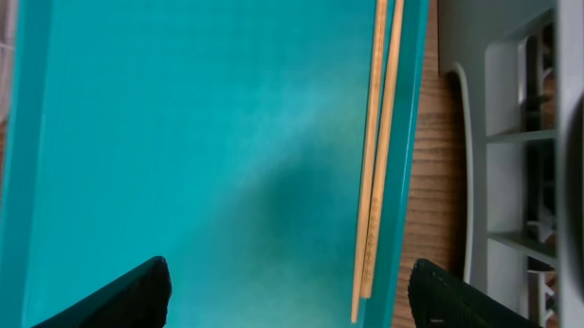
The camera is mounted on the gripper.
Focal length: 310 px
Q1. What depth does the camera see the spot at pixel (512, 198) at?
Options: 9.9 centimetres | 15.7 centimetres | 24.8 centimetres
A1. 15.7 centimetres

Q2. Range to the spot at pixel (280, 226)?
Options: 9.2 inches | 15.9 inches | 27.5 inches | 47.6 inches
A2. 9.2 inches

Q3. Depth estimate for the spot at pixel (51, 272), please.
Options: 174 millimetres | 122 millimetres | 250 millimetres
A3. 250 millimetres

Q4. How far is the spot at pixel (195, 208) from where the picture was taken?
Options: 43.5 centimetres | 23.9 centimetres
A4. 23.9 centimetres

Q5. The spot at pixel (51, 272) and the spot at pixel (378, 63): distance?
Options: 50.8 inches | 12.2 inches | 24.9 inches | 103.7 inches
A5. 12.2 inches

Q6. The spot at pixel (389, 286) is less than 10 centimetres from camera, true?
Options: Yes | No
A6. No

